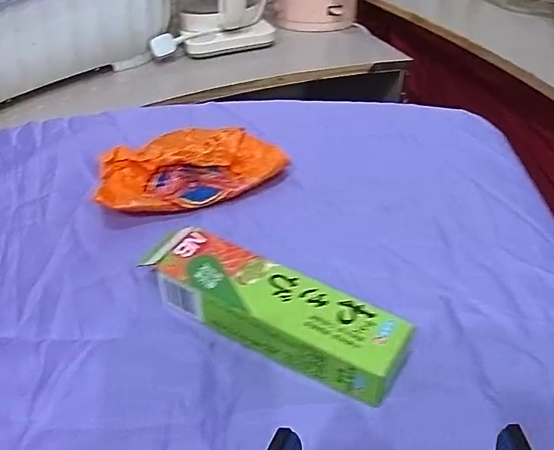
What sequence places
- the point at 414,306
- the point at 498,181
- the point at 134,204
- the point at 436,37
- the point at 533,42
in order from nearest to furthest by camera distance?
1. the point at 414,306
2. the point at 134,204
3. the point at 498,181
4. the point at 533,42
5. the point at 436,37

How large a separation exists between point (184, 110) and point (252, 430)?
1.141 ft

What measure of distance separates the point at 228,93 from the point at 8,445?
0.49 m

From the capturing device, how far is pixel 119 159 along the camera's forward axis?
1.200 ft

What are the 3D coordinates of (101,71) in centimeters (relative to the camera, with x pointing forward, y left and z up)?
(68.6, 27.9, 24.2)

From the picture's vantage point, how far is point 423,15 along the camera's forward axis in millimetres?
683

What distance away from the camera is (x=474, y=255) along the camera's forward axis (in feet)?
1.02

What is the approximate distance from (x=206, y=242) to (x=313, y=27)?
1.967ft

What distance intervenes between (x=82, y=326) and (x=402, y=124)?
0.34 m

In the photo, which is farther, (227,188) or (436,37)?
(436,37)

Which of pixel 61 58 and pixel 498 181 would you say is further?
pixel 61 58

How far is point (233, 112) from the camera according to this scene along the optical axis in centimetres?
47.2

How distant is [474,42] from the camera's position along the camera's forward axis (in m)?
0.59

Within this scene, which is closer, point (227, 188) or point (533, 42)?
point (227, 188)

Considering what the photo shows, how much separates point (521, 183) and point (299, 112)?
0.730 ft

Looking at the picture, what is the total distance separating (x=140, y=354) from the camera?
261 mm

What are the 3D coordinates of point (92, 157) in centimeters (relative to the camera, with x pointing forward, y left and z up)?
(41.8, 17.1, 6.6)

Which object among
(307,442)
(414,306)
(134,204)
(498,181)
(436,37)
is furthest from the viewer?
(436,37)

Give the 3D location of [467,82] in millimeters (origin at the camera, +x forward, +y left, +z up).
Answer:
(696, -287, 236)

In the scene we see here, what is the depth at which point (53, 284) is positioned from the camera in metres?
0.31

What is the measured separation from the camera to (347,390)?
0.23 meters

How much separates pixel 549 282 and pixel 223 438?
0.778 ft

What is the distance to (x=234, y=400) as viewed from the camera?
0.772 feet
